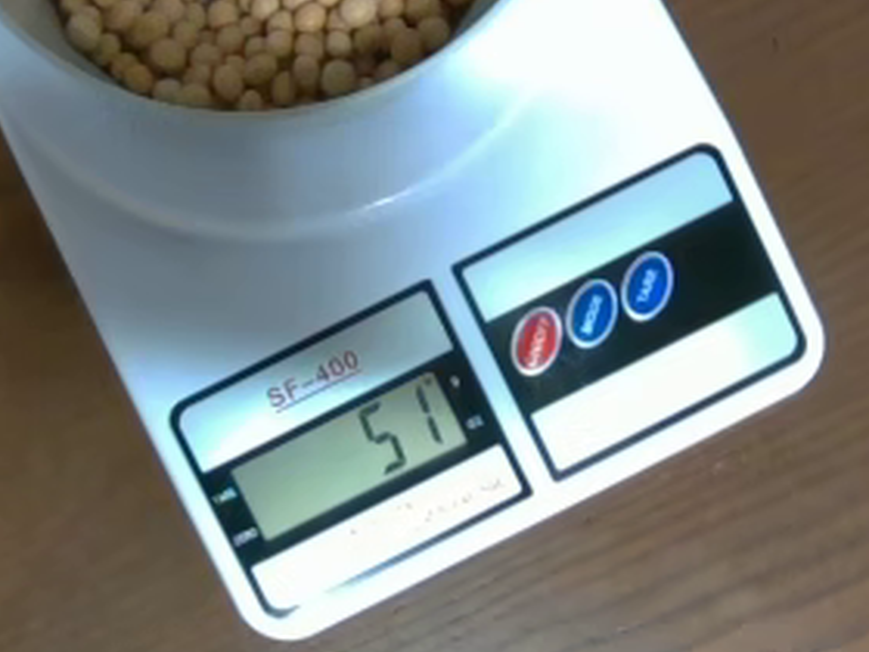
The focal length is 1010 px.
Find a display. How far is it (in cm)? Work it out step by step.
Position in the image: (395, 433)
Edge pixels: (249, 503), (450, 407)
Size in pixels = √((450 - 249)² + (503 - 407)²) = 223 px
Physical size ≈ 5.1 cm
Distance = focal length · physical size / size in pixels = 1010 · 5.1 / 223 = 23.1 cm
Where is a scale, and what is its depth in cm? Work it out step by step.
Position in the image: (451, 299)
Edge pixels: (93, 319), (681, 37)
Size in pixels = √((681 - 93)² + (319 - 37)²) = 652 px
Physical size ≈ 15.1 cm
Distance = focal length · physical size / size in pixels = 1010 · 15.1 / 652 = 23.4 cm
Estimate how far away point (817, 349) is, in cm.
23.3
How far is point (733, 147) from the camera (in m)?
0.232
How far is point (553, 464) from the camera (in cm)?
23.3
